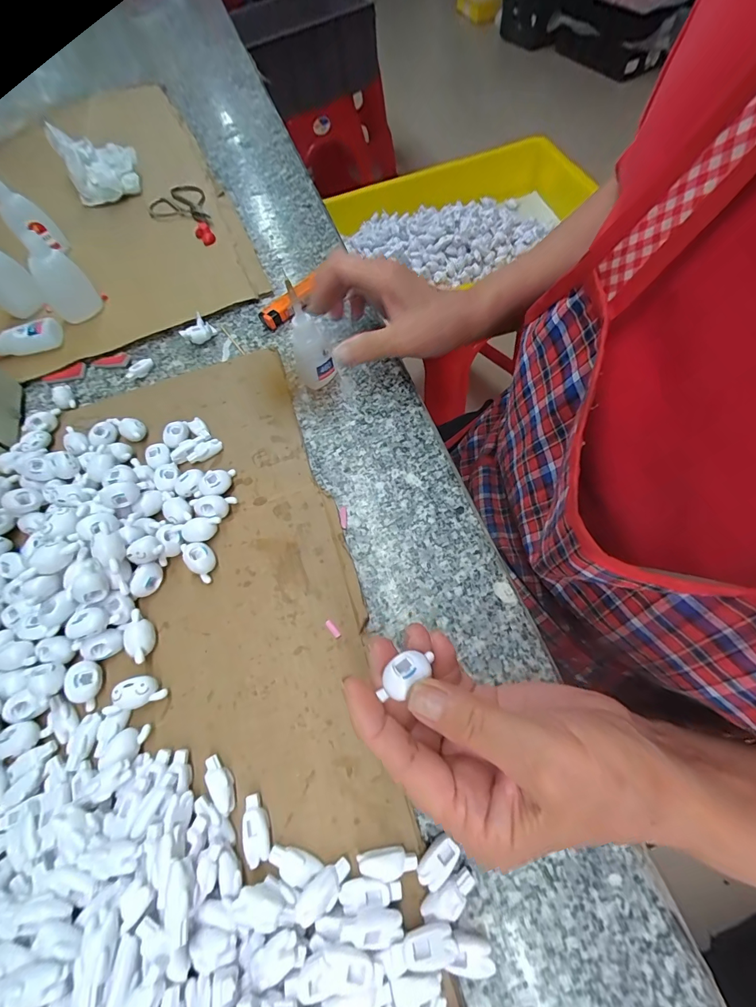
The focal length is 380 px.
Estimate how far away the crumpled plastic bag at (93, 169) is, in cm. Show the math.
Edges: (47, 122), (93, 207)
Real size: about 12.9 cm
Size in pixels = sqrt((93 - 47)^2 + (207 - 122)^2) = 97 px
Distance from the camera = focal length * real size / size in pixels = 380 * 12.9 / 97 = 50.5 cm
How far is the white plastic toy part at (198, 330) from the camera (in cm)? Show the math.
Edges: (188, 342), (209, 323)
Real size: about 2.8 cm
Size in pixels = sqrt((209 - 188)^2 + (342 - 323)^2) = 28 px
Distance from the camera = focal length * real size / size in pixels = 380 * 2.8 / 28 = 38.0 cm
